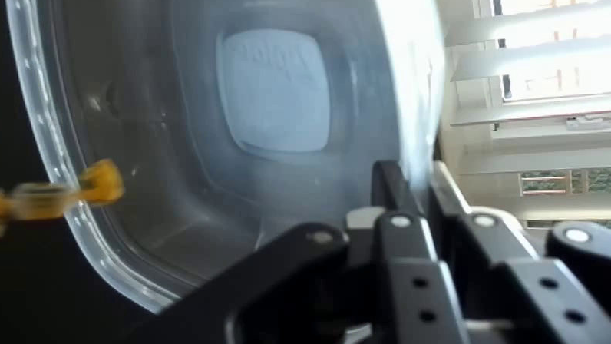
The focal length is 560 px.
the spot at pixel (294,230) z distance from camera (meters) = 0.122
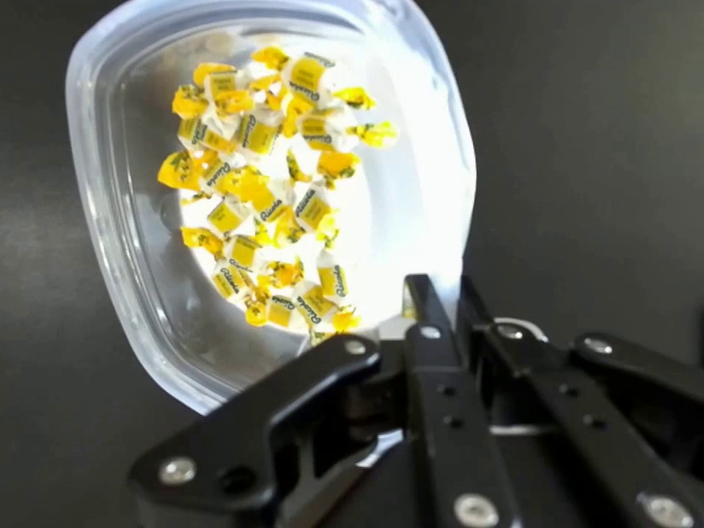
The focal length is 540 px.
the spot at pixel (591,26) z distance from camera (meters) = 0.367
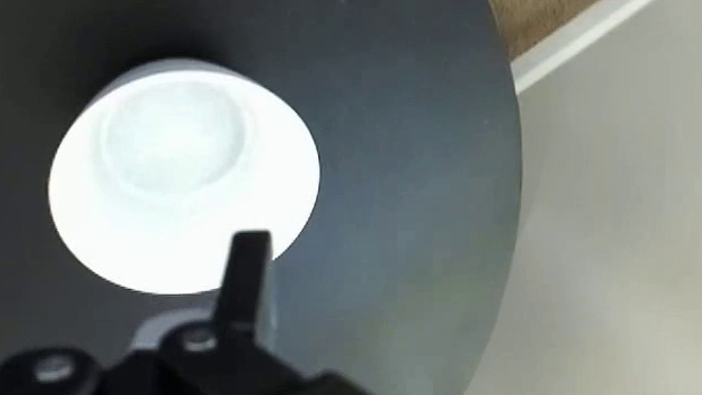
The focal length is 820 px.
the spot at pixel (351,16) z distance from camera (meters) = 0.549
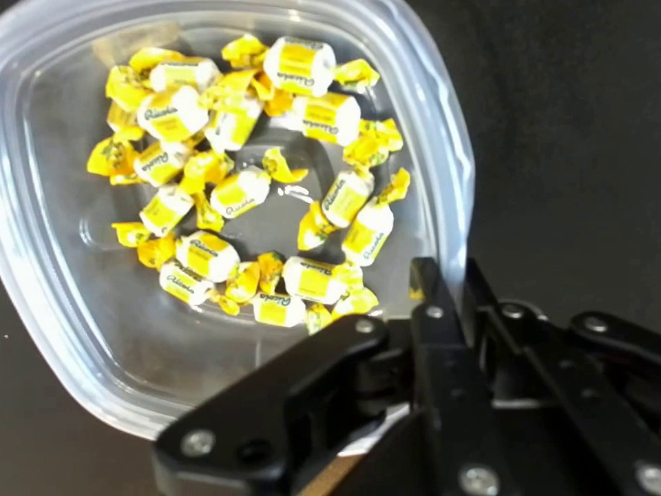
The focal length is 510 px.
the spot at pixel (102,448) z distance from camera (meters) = 0.318
